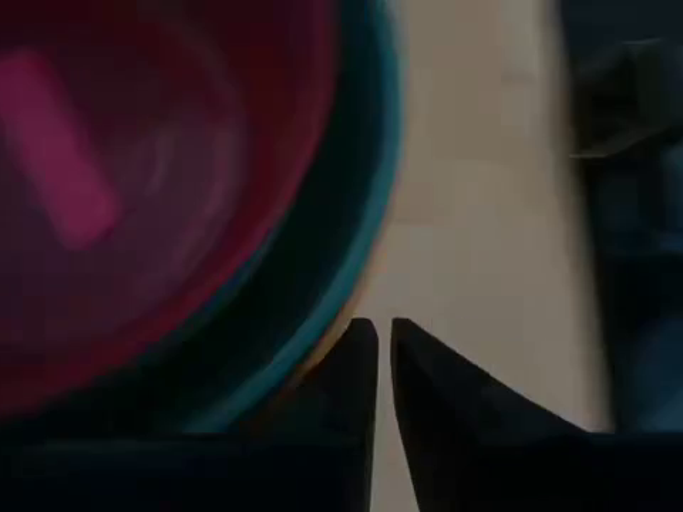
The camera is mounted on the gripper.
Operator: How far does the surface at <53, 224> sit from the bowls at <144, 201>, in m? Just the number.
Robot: 0.021
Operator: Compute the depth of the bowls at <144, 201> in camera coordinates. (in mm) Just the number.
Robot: 109
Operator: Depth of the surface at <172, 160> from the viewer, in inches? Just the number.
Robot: 4.4
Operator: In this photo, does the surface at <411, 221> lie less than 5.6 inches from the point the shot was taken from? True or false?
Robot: False
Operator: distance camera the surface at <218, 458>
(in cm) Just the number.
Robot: 3.5
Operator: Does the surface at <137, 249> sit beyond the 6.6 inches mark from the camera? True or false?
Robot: False
